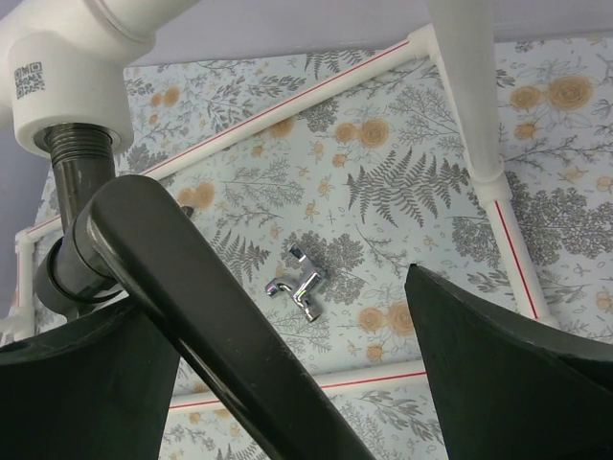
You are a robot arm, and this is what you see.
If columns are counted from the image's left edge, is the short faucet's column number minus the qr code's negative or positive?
positive
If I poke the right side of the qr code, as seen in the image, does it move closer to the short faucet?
no
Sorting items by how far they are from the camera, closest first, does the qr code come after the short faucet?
no
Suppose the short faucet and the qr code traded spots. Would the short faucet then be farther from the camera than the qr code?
no
